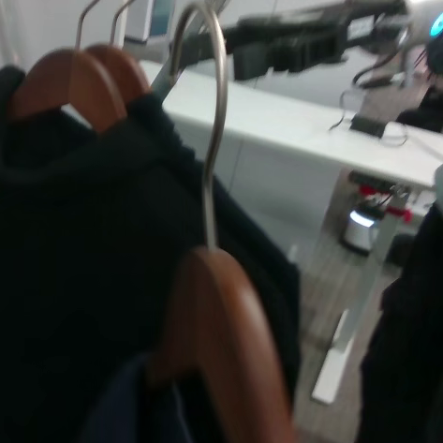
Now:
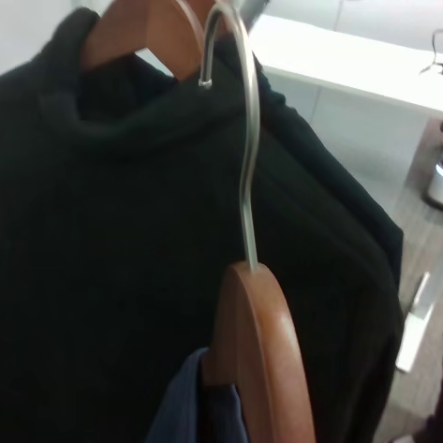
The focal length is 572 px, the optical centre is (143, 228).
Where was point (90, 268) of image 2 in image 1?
[16, 308]
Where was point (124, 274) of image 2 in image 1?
[48, 313]
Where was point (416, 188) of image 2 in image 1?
[333, 233]
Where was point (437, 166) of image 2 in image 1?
[352, 213]
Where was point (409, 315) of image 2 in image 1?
[330, 350]
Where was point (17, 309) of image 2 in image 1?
out of view
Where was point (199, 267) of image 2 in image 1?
[119, 304]
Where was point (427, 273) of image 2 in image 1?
[346, 310]
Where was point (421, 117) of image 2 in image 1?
[335, 168]
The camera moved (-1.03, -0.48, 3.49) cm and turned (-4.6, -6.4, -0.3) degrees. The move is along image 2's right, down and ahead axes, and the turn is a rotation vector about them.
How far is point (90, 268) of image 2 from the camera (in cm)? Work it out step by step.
In image 1: (16, 308)
Lens distortion: small
Corrected for the turn = (16, 308) rotated by (4.6, 6.4, 0.3) degrees = (82, 260)
Parallax in x = 82 - 90 = -8 px, too small to triangulate
Estimated depth ≈ 48.2 cm
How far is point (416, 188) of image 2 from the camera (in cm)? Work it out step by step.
In image 1: (333, 233)
Lens distortion: small
Corrected for the turn = (333, 233) rotated by (4.6, 6.4, 0.3) degrees = (408, 187)
Parallax in x = 408 - 416 = -8 px, too small to triangulate
Estimated depth ≈ 236.5 cm
